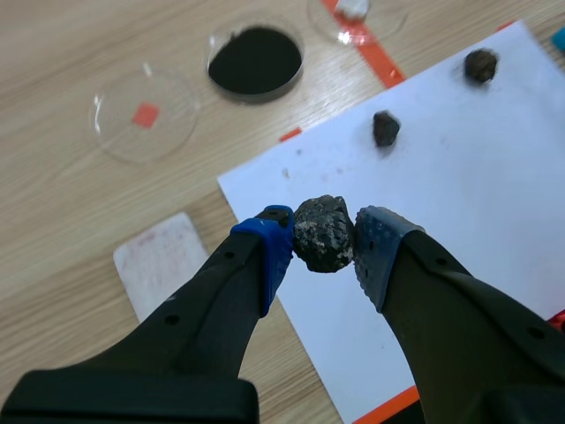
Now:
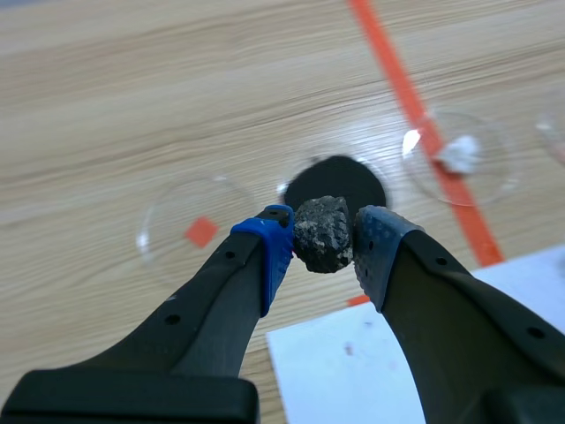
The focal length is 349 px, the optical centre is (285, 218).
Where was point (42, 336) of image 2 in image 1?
[33, 224]
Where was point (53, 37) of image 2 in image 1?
out of view
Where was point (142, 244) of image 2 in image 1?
[98, 135]
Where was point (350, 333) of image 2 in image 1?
[285, 161]
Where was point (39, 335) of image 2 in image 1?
[30, 224]
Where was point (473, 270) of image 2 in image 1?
[380, 92]
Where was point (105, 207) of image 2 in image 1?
[57, 115]
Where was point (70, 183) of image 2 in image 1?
[19, 103]
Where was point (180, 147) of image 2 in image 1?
[110, 52]
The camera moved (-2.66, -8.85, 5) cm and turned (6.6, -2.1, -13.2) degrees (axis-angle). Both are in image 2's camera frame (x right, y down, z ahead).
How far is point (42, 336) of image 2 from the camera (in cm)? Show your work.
In image 1: (33, 224)
Lens distortion: small
Without the rotation = (33, 224) rotated by (-6.6, 2.1, 13.2) degrees = (53, 208)
Shift in y = 208 - 336 = -128 px
Pixels from centre = 208 - 218 = -10 px
Depth = (focal length × move down - pixels from centre × move ahead) / shift = (349 × (-8.85) - (-10) × 5) / (-128) = (-3088.65 - (-50)) / (-128) = -3038.65 / (-128) = 23.7 cm
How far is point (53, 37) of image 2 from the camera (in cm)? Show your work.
In image 1: out of view, so can't triangulate
Depth by eye ≈ 34.1 cm
